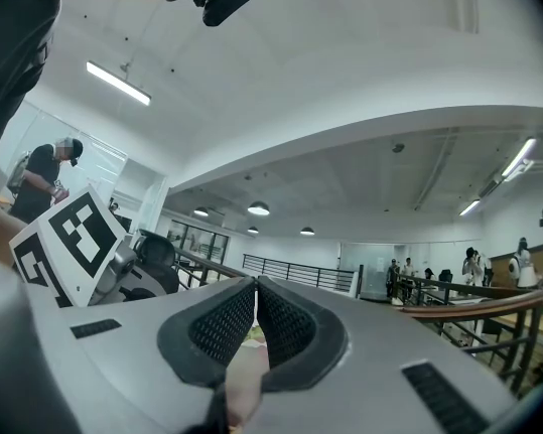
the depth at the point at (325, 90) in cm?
117 centimeters
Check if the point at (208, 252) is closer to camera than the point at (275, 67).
No
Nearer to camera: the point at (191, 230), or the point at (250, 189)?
The point at (250, 189)
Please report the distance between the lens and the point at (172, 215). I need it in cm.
532 centimeters
